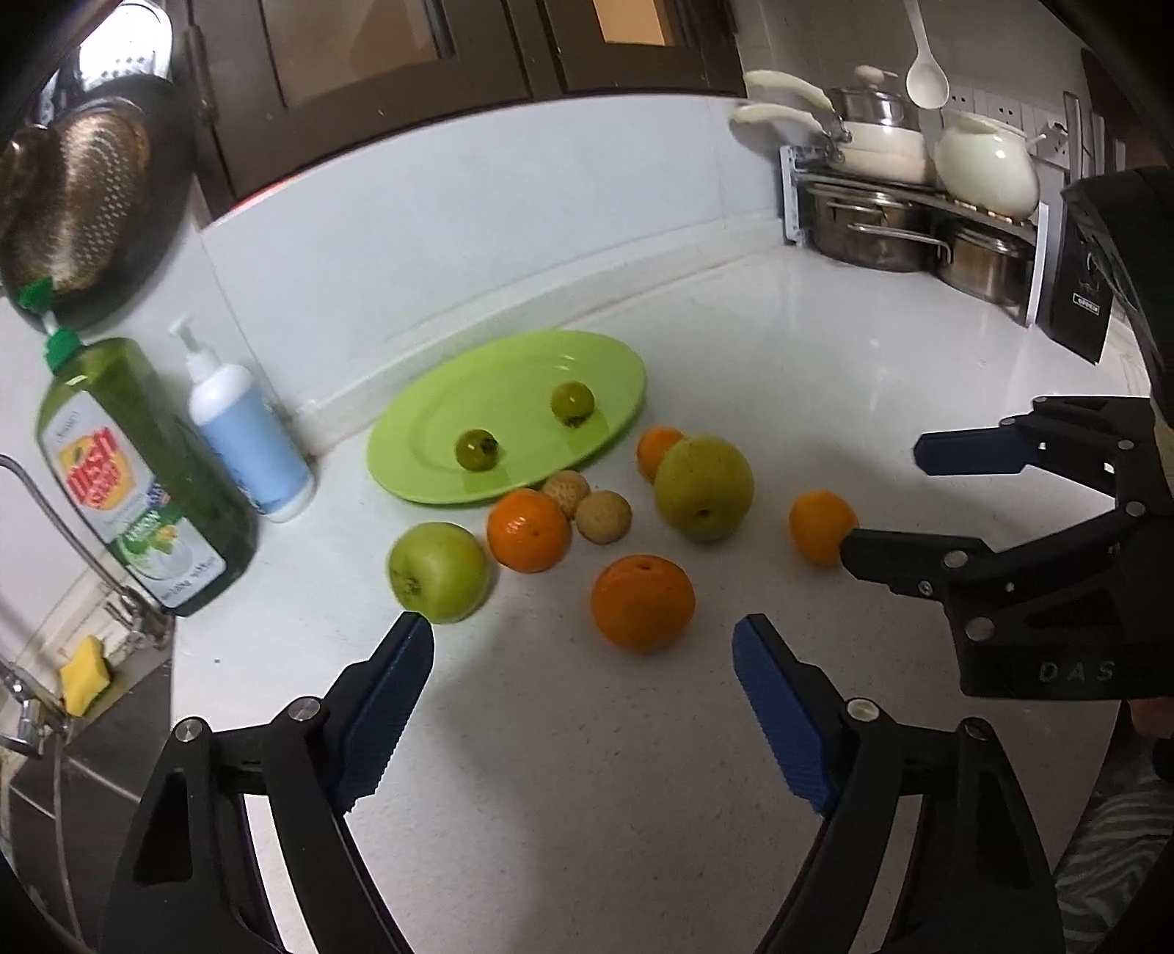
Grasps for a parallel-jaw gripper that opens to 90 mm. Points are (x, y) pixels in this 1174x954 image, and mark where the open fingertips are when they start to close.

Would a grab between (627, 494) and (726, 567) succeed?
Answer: No

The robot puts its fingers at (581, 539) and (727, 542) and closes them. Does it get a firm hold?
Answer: No

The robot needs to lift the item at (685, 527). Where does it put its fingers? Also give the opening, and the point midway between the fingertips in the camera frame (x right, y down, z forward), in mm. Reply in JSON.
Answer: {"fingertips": [[635, 504], [773, 503]], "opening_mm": 70, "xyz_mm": [62, 3, 219]}

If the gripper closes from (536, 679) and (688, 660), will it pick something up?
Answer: No

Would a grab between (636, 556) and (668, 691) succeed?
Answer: Yes

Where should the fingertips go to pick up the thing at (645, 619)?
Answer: [[575, 632], [718, 606]]

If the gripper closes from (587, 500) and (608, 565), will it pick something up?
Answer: No

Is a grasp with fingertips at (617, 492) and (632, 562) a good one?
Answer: Yes

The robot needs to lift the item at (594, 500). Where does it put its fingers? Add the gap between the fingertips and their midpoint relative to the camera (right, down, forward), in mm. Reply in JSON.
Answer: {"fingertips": [[568, 569], [639, 491]], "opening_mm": 62, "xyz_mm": [13, 16, 236]}

